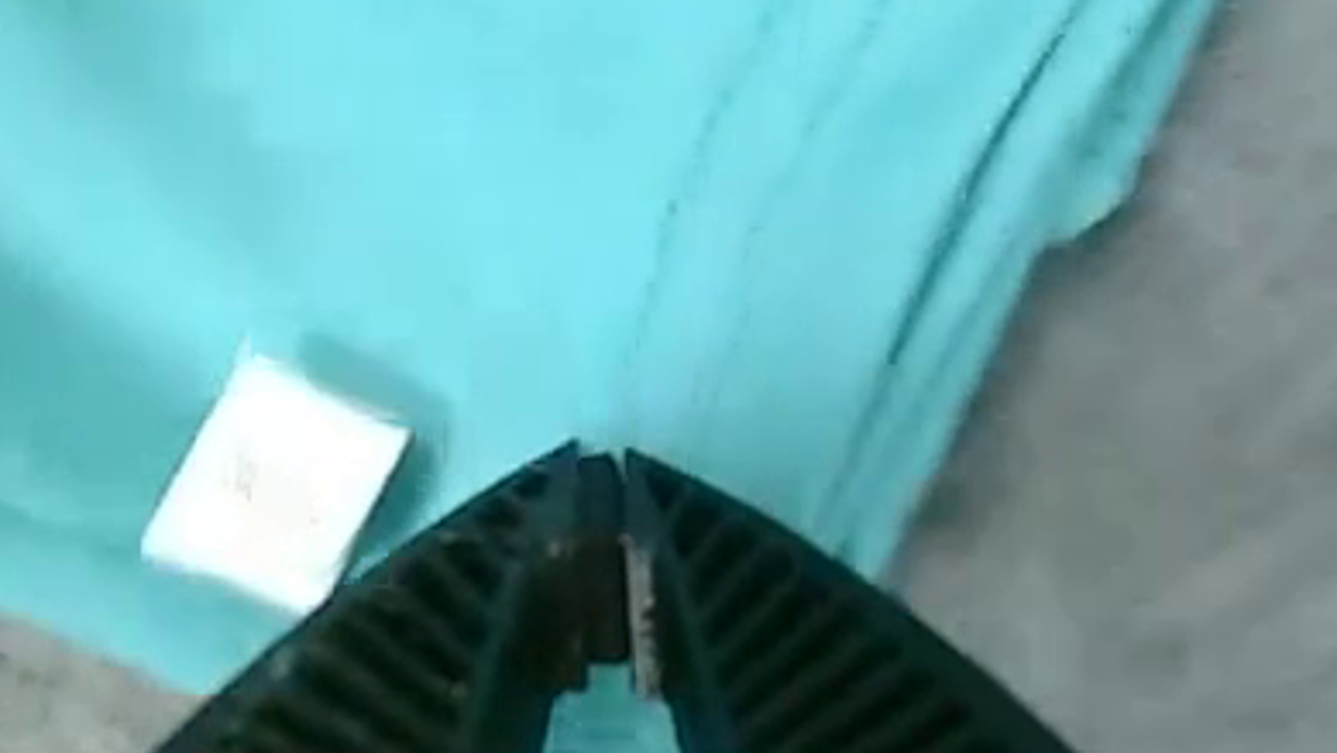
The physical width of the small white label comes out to 2 cm.
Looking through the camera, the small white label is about 15 cm away.
